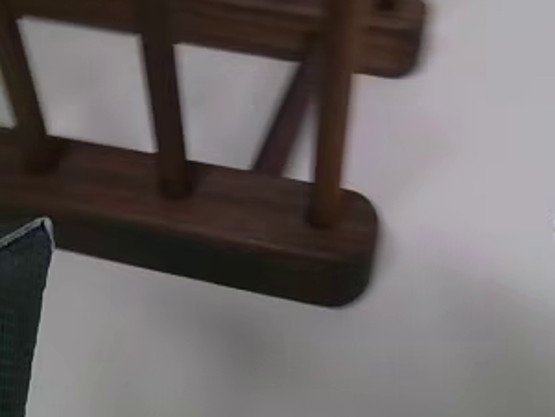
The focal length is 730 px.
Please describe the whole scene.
A dark brown wooden frame with rounded ends and several upright bars stands out against a plain, pale background. The corner of something dark with a lighter edge shows at the lower left. The picture is somewhat blurry, and the right side is mostly empty.
Find the real distance, not the image one, between the spot at (x=286, y=122) and the rack located at (x=141, y=211).
6.0 centimeters
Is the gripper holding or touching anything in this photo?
Nothing that can be seen
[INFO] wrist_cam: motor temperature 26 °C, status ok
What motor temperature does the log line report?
26 °C
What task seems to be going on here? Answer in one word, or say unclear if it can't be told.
Unclear
Is the rack located at (x=141, y=211) in excess of 30 centimeters from the lens?
no
